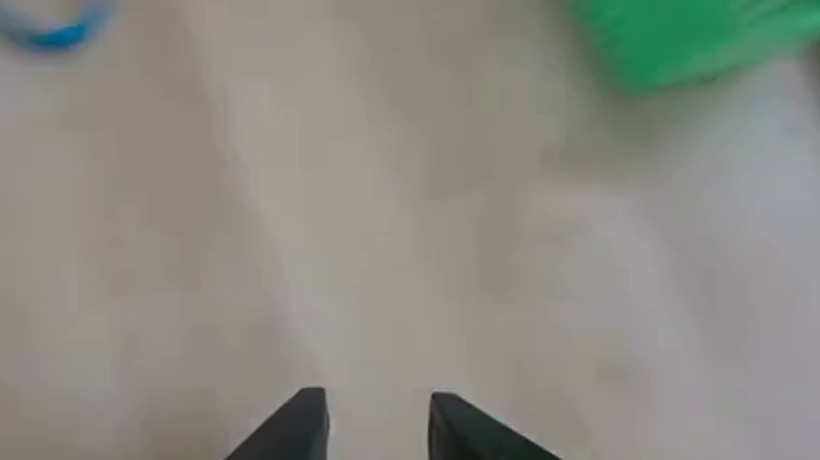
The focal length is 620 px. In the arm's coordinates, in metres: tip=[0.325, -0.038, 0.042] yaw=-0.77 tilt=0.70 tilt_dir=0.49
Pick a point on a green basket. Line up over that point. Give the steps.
Green basket: at (687, 19)
Where the gripper would land: (310, 440)
Gap right in the picture ≈ 0.122 m
Gap up in the picture ≈ 0.140 m
Picture right, in the arm's axes = (cos(yaw), sin(yaw)) = (cos(-0.77), sin(-0.77)) = (0.718, -0.696)
Picture up, in the arm's axes = (-sin(yaw), cos(yaw)) = (0.696, 0.718)
Move = gap right × picture right + gap up × picture up = 0.122 × (0.718, -0.696) + 0.140 × (0.696, 0.718) = (0.185, 0.016) m
Target = tip + move = (0.325, -0.038) + (0.185, 0.016) = (0.510, -0.022) m
Distance to move = √(0.185² + 0.016²) = 0.186 m
Lined up before the move (within 0.02 m)? 0.186 ≥ 0.02, so no
